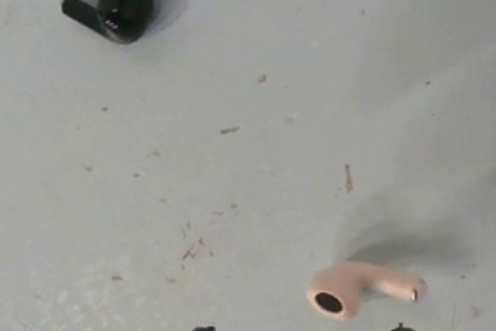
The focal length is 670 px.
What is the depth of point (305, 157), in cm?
18.3
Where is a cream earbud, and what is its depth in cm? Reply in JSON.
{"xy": [339, 285], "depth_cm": 18.2}
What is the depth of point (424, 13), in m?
0.164
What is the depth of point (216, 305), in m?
0.203
